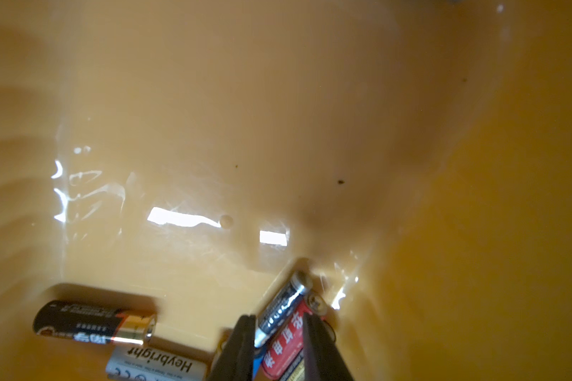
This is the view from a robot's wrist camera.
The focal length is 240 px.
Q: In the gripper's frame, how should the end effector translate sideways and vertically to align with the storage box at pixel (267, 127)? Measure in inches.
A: Left by 0.1 in / up by 2.7 in.
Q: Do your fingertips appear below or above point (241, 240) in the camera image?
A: Below.
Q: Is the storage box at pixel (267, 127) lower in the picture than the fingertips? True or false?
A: False.
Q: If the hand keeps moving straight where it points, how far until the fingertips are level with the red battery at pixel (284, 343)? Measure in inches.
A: Roughly 0.4 in.
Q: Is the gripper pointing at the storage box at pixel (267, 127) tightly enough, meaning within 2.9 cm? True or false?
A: False.
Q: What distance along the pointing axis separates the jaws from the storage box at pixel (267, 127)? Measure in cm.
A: Roughly 2.4 cm.
